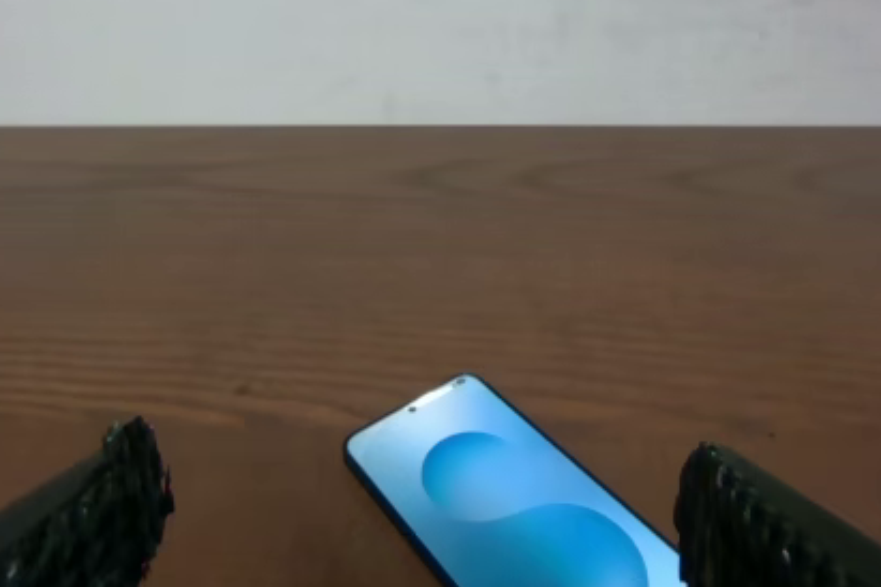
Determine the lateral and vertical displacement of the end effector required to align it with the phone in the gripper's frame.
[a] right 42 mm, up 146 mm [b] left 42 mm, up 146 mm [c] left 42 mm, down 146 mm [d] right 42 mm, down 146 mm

[d] right 42 mm, down 146 mm

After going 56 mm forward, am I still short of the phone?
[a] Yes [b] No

[a] Yes

